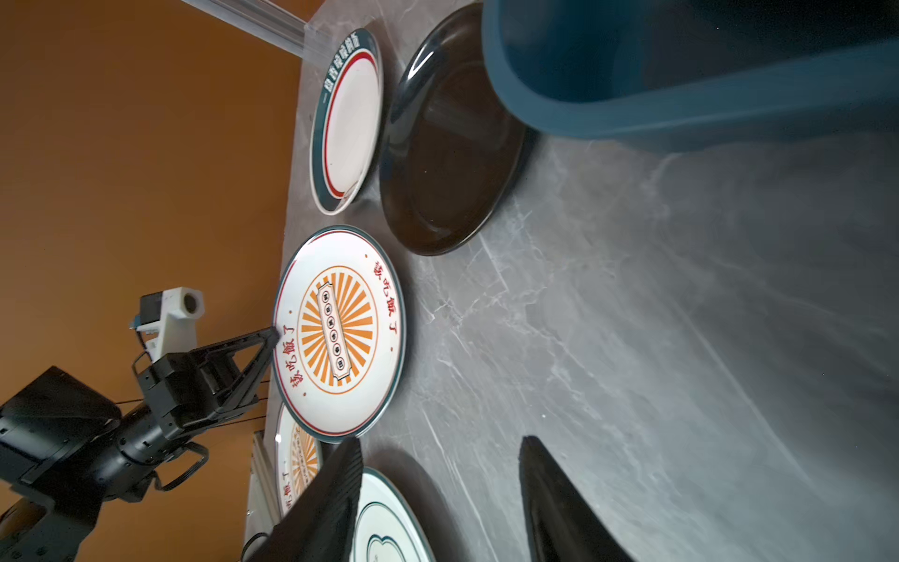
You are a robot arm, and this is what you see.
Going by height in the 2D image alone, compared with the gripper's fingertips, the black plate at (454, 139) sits higher.
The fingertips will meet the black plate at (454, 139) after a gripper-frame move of 1.4 centimetres to the right, 6.6 centimetres up and 17.8 centimetres forward.
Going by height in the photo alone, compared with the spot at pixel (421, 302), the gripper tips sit lower.
